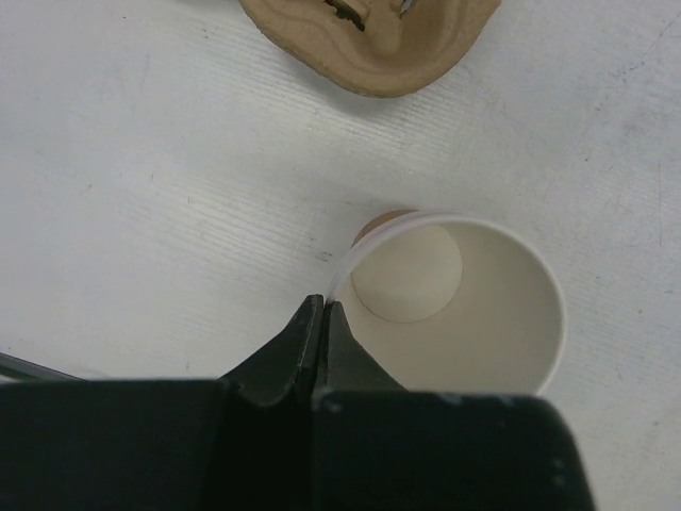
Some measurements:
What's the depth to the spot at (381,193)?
Approximately 23.9cm

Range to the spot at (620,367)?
Approximately 26.5cm

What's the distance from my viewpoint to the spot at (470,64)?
Approximately 22.0cm

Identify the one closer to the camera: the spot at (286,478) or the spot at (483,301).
The spot at (286,478)

